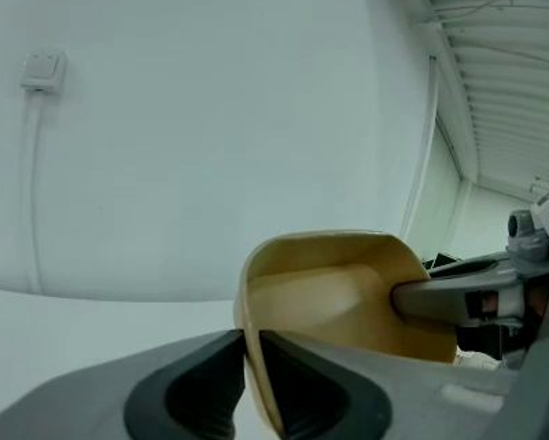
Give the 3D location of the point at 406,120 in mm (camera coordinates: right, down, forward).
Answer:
(769, -569, 1051)

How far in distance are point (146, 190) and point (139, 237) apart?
11.5 cm

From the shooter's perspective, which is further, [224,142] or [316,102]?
[316,102]

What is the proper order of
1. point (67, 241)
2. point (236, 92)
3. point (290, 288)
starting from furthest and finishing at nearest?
1. point (236, 92)
2. point (67, 241)
3. point (290, 288)

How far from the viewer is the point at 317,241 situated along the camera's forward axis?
14.9cm

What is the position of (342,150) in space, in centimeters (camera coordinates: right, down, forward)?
(26.2, -26.5, 76.9)

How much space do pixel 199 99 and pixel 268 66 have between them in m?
0.225

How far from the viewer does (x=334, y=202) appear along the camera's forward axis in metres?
0.824

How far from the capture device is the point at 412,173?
126.7cm

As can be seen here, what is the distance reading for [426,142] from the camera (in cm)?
127.5

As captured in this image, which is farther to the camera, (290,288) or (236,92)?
(236,92)

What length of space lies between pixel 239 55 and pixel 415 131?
3.970 ft

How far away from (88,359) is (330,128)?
89.0 centimetres

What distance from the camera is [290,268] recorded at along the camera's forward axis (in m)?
0.153

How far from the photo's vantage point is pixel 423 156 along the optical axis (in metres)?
1.289

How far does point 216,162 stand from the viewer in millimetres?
502

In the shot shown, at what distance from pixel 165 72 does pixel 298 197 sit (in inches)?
20.67

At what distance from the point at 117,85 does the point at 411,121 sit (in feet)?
4.635

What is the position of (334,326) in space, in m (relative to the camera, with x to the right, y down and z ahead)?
(0.047, 0.081, 0.148)

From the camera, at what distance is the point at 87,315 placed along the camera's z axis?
300 mm

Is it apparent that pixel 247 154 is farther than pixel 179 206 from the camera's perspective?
Yes

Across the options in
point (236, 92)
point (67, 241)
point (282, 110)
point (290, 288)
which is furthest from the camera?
point (282, 110)

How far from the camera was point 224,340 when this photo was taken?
0.290 ft
